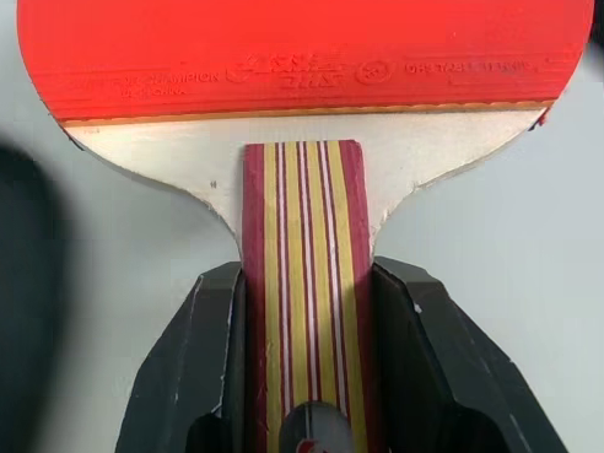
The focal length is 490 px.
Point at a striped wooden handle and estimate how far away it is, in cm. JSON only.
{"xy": [307, 255], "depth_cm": 9.0}
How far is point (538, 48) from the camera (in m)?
0.113
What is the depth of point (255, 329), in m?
0.084
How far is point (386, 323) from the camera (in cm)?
8.0
